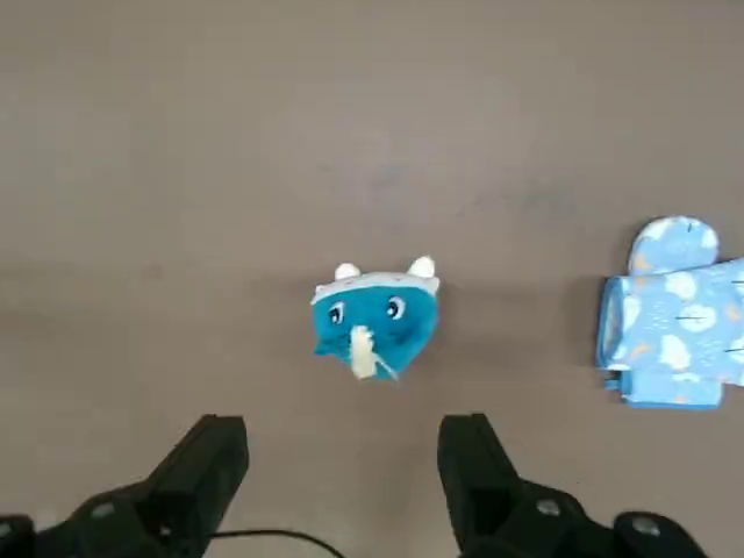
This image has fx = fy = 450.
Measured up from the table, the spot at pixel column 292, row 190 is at 0.0 cm.
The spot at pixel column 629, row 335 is 3.7 cm above the table.
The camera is 61.9 cm above the table.
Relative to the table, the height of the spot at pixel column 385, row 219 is 0.0 cm.
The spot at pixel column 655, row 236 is 2.4 cm above the table.
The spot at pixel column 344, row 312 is 17.0 cm above the table.
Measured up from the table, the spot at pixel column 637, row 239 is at 1.7 cm.
